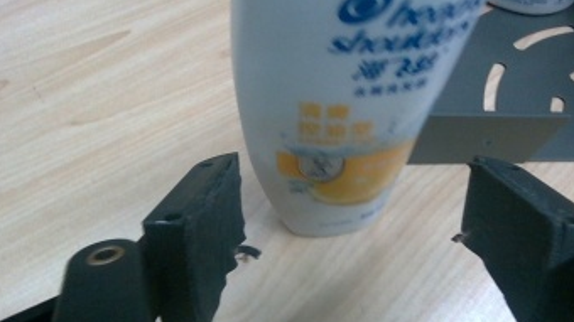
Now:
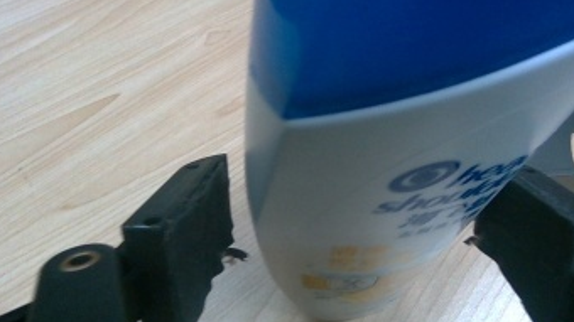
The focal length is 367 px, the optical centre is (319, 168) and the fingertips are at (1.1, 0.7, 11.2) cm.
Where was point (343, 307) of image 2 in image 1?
[316, 210]
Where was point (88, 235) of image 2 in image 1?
[93, 147]
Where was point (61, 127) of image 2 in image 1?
[75, 55]
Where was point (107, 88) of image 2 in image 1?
[119, 25]
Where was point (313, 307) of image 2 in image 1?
[289, 208]
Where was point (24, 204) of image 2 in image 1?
[36, 117]
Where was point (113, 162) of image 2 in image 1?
[120, 89]
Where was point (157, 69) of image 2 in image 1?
[168, 12]
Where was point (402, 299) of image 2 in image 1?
[375, 222]
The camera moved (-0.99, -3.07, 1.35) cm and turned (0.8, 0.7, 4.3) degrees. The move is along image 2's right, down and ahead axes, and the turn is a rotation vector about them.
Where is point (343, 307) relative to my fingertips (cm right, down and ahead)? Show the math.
Same point in image 1: (316, 210)
Lens distortion: small
Corrected for the turn = (316, 210) rotated by (-0.8, -0.7, -4.3) degrees = (315, 215)
Parallax in y = 215 - 307 = -92 px
Pixels from centre = 215 - 168 = 47 px
Depth = (focal length * move down - pixels from centre * move ahead) / parallax = (367 * (-3.07) - 47 * 1.35) / (-92) = (-1126.69 - 63.45) / (-92) = -1190.14 / (-92) = 12.9 cm
Right of the camera = (x - centre x) * depth / focal length = (343 - 319) * 12.9 / 367 = 0.8 cm
Down from the camera = (y - centre y) * depth / focal length = (307 - 168) * 12.9 / 367 = 4.9 cm
Offset = (right, down, depth) - fingertips = (0.8, 4.9, 12.9) - (1.1, 0.7, 11.2) = (-0.3, 4.2, 1.7) cm
Between the fingers? no
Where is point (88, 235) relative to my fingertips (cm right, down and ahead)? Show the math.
Same point in image 1: (93, 147)
Lens distortion: small
Corrected for the turn = (93, 147) rotated by (-0.8, -0.7, -4.3) degrees = (86, 169)
Parallax in y = 169 - 235 = -66 px
Pixels from centre = 169 - 168 = 1 px
Depth = (focal length * move down - pixels from centre * move ahead) / parallax = (367 * (-3.07) - 1 * 1.35) / (-66) = (-1126.69 - 1.35) / (-66) = -1128.04 / (-66) = 17.1 cm
Right of the camera: about -10.9 cm
Down from the camera: about 3.2 cm
Offset = (right, down, depth) - fingertips = (-10.9, 3.2, 17.1) - (1.1, 0.7, 11.2) = (-12.0, 2.5, 5.9) cm
Between the fingers? no
